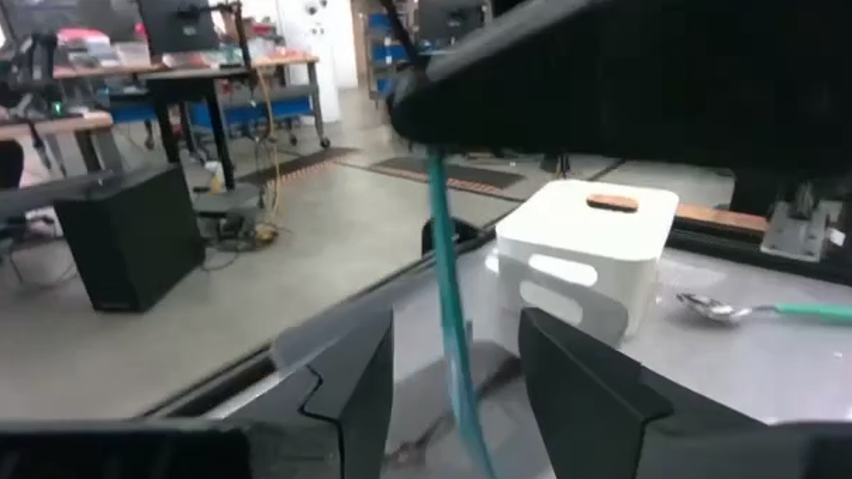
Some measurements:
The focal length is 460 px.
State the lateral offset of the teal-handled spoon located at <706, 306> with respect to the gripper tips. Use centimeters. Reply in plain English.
I need to move sideways to line up with the teal-handled spoon located at <706, 306>, and the move is 26.2 centimeters right.
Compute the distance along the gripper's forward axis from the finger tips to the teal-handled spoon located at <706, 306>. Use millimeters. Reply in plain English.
The teal-handled spoon located at <706, 306> lies ahead of the gripper tips, along the gripper axis, by 289 millimeters.
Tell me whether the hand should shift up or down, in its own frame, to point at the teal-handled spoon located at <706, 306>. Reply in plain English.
In the end effector's frame, pointing straight at the teal-handled spoon located at <706, 306> requires the gripper to move down.
